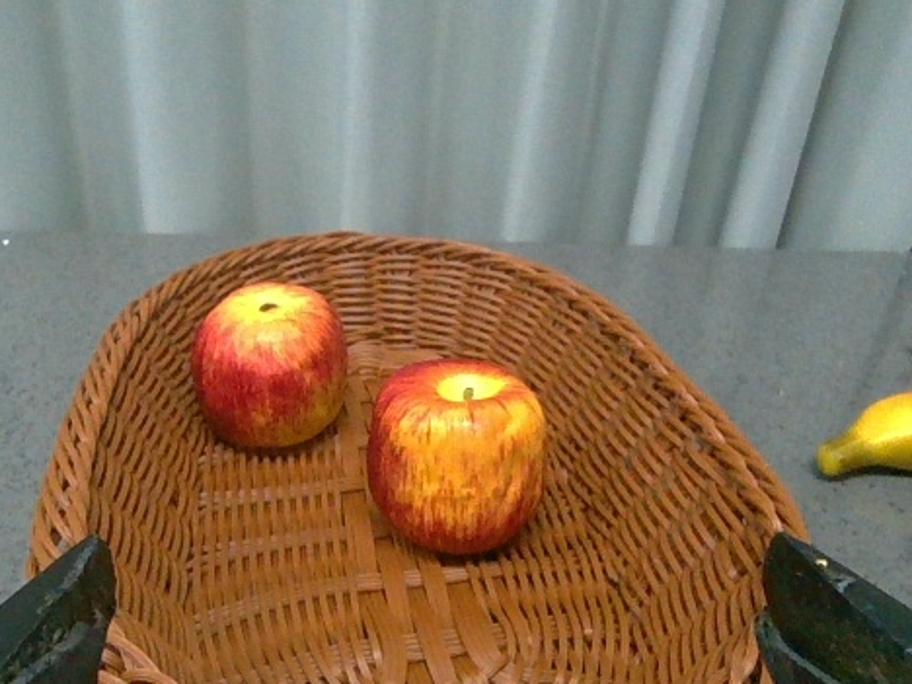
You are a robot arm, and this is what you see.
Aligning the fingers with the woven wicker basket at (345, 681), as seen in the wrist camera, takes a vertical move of 138 mm down.
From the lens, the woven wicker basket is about 248 mm away.
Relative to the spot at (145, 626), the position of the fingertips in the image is higher.
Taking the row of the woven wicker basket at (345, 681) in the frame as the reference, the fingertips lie above it.
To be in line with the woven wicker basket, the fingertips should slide 12 mm to the left.
